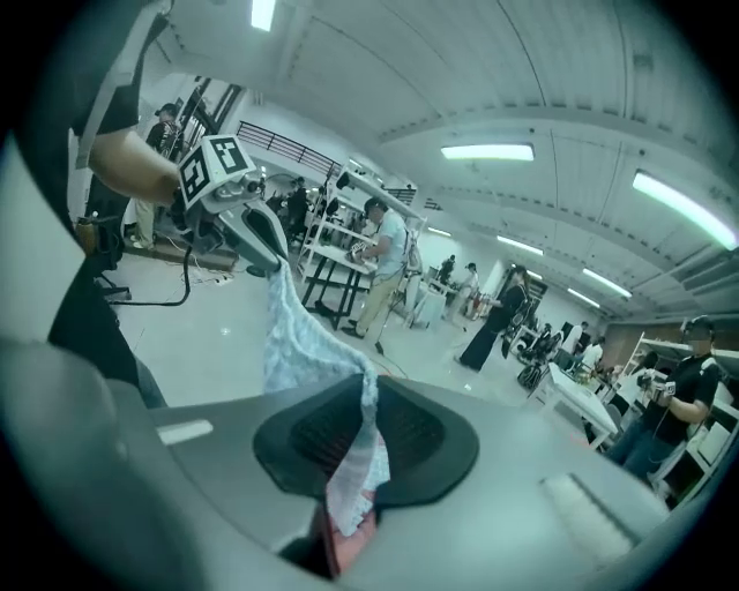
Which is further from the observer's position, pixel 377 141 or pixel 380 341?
pixel 377 141

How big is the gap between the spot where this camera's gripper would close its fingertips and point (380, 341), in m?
2.025

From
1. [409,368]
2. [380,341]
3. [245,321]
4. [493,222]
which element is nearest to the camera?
[245,321]

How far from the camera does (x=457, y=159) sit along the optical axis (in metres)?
2.326

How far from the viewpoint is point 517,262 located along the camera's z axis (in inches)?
163.96

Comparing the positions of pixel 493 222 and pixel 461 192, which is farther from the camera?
pixel 493 222

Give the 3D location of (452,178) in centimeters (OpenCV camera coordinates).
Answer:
(161.5, -229.4, 304.5)

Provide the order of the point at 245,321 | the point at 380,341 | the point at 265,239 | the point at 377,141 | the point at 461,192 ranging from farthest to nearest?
the point at 461,192 → the point at 377,141 → the point at 380,341 → the point at 245,321 → the point at 265,239

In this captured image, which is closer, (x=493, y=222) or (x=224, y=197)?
(x=224, y=197)

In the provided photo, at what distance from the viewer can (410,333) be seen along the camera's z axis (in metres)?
2.613

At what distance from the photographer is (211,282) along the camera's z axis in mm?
1560

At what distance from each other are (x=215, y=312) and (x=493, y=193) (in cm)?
435.4

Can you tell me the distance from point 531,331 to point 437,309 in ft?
10.825

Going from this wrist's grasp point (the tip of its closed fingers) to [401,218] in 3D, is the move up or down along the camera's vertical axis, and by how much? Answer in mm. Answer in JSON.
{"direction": "up", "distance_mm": 728}

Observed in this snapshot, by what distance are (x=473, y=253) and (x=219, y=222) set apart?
540.4cm

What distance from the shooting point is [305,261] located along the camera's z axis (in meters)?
3.099

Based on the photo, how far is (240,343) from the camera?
1.129 m

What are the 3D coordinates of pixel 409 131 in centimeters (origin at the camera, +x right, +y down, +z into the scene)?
(54.0, -240.2, 205.8)

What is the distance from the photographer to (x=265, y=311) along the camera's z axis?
1.629 metres

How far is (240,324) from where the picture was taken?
1.294 metres

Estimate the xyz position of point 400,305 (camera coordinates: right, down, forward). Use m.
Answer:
(0.544, 0.322, 3.516)

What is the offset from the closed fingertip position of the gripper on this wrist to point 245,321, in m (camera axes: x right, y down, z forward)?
(-1.158, 0.238, 1.252)

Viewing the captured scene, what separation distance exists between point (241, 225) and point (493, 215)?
191.79 inches

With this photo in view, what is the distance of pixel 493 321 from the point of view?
2044mm

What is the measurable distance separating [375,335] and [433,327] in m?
1.570

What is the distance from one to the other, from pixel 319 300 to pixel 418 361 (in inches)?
56.34

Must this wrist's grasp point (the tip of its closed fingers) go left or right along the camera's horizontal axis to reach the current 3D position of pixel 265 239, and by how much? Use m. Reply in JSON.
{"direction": "left", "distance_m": 0.159}
